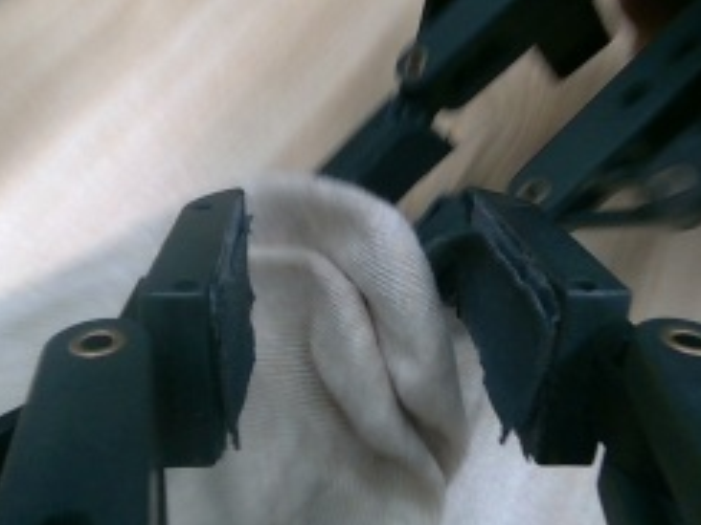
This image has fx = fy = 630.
camera range to the point at <412, 64>:
13.8 cm
the beige cloth located at <357, 380> camera range:
10.2 cm
far object the point at <81, 12> vs the point at <492, 285>:
The point at <81, 12>
the point at <590, 73> distance from viewpoint:
21.5 cm
true distance the beige cloth located at <357, 380> to the point at <662, 339>:
4.7 cm
the point at <527, 302> distance to camera:
8.2 cm
farther of the point at <662, 339> and the point at <397, 93>:
The point at <397, 93>
